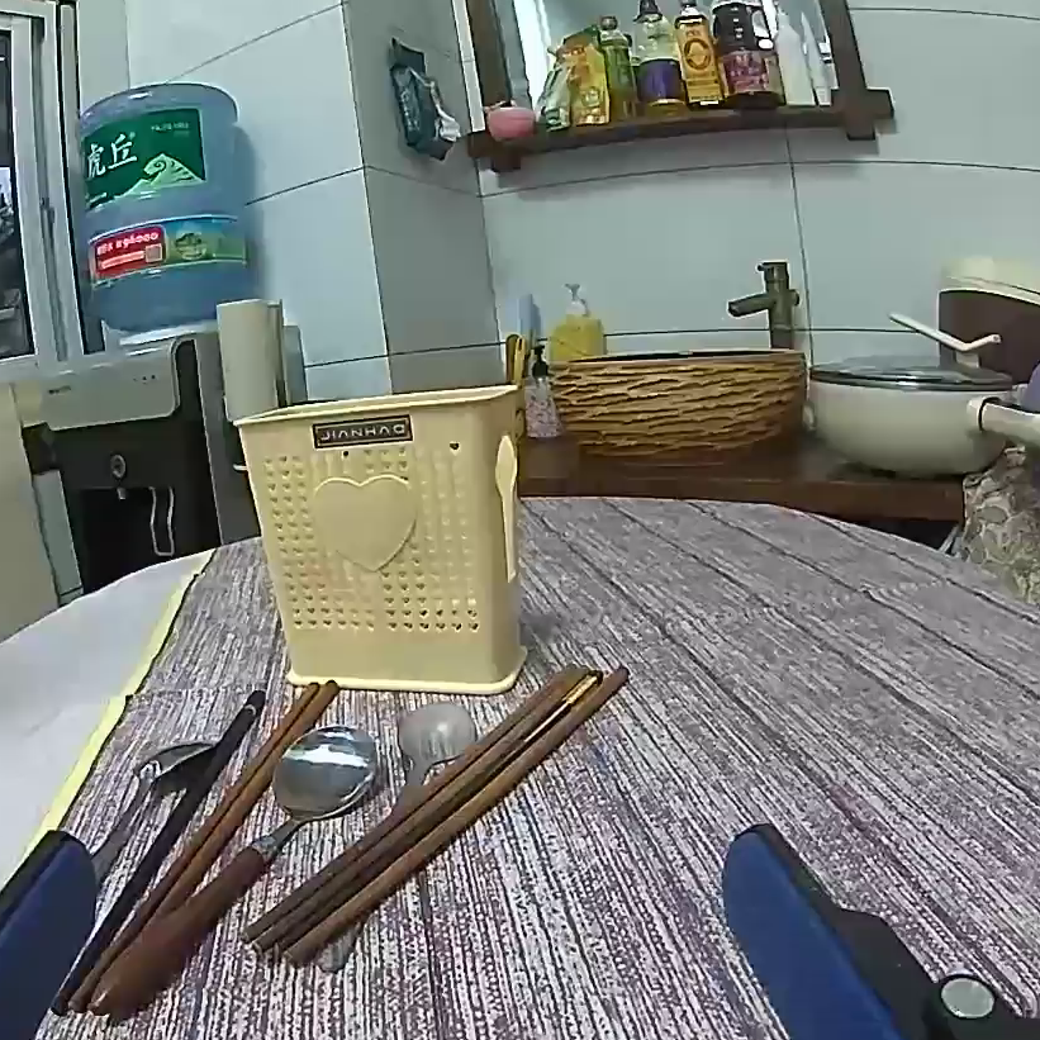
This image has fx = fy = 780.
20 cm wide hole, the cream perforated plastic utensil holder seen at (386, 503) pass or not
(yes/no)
Yes.
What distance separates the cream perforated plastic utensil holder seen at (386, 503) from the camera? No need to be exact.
That's 39 cm.
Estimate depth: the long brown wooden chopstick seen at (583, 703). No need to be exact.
Around 38 cm.
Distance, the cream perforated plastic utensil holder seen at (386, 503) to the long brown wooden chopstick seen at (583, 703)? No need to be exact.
~14 cm
